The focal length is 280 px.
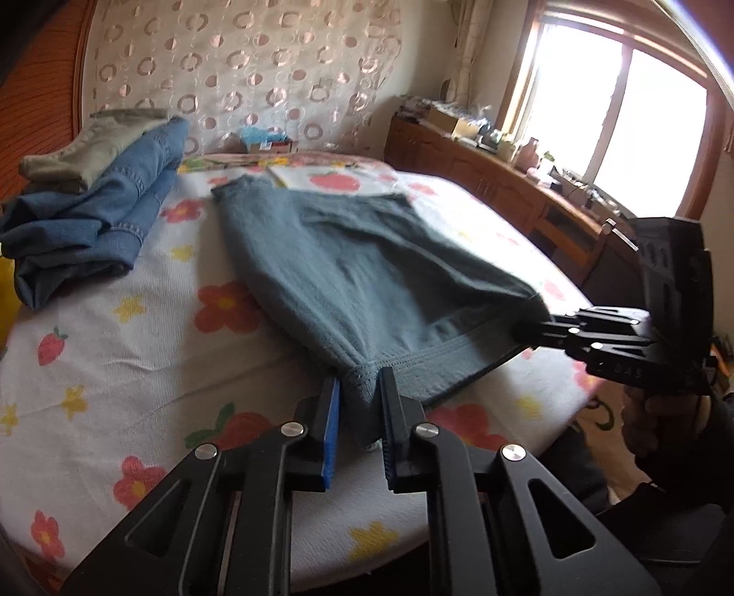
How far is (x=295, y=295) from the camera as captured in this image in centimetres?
16.2

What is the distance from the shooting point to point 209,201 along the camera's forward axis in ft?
0.903

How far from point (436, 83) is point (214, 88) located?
5.590 feet

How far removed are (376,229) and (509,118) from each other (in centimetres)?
200.0

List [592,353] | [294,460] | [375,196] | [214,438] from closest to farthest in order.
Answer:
[294,460], [214,438], [592,353], [375,196]

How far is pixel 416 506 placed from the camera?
0.111 meters

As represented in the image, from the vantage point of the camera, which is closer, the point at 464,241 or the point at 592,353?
the point at 592,353

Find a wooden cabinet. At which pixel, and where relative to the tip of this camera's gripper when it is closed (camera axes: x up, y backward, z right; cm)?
[496, 183], offset (72.8, -118.1, 73.5)

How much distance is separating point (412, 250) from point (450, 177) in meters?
1.638

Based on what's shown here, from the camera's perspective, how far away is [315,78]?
4.752 feet

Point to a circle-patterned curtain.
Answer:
(252, 68)

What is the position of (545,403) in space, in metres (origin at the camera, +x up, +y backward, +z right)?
(-0.068, -0.171, 0.137)

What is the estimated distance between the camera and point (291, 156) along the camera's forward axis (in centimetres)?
127.8

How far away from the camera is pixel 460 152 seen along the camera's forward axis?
1.458m

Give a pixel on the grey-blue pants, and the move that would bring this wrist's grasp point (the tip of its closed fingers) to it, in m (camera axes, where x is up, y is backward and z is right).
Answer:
[367, 274], offset (0.062, -0.085, 0.005)

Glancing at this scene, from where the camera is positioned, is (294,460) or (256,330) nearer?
(294,460)

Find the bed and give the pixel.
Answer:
(114, 358)

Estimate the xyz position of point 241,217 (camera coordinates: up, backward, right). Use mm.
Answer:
(86, -234, -109)

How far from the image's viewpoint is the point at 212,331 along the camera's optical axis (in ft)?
0.527

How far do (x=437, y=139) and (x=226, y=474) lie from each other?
1.992m

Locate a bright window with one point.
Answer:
(619, 106)

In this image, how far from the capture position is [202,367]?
0.141 m
